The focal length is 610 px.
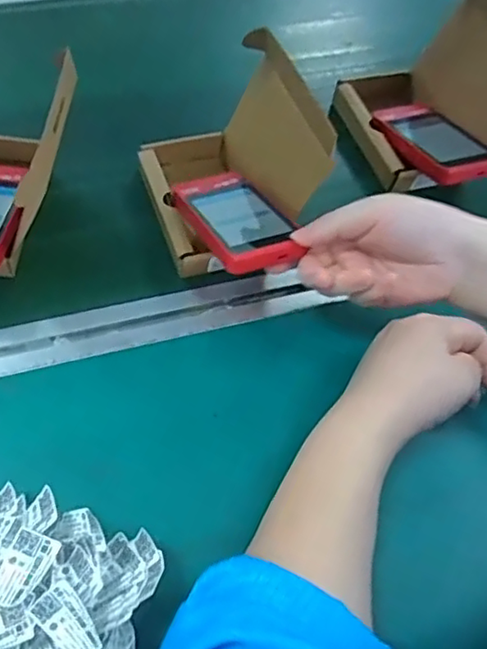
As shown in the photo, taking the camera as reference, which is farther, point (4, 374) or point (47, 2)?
point (47, 2)

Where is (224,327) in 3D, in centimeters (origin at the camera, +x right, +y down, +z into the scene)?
(-1.6, 0.2, 46.9)

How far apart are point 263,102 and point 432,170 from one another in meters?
0.157

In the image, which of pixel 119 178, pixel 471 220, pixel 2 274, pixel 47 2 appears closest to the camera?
pixel 471 220

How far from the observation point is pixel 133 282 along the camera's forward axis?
18.96 inches

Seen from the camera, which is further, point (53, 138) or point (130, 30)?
point (130, 30)

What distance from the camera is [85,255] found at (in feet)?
1.623

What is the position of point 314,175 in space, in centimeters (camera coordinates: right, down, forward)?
(5.1, -11.0, 46.1)

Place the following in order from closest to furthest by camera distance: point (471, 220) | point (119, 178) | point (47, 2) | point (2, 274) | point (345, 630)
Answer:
1. point (345, 630)
2. point (471, 220)
3. point (2, 274)
4. point (119, 178)
5. point (47, 2)

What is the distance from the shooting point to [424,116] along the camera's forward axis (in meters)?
0.594

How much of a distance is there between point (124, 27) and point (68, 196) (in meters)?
0.246

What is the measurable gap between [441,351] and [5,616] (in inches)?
11.72

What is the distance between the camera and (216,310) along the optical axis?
480mm

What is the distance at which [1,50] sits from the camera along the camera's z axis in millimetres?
638

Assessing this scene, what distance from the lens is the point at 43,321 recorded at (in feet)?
1.484

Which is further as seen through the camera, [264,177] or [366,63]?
[366,63]

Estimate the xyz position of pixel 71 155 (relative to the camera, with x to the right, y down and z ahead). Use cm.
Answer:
(-16.4, -16.1, 56.8)

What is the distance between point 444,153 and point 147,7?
1.189ft

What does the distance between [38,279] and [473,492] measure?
363mm

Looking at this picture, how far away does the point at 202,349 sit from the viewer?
463mm

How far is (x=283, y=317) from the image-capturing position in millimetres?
479

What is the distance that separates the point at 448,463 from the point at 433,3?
0.528 m

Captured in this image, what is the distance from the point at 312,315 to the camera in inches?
18.92
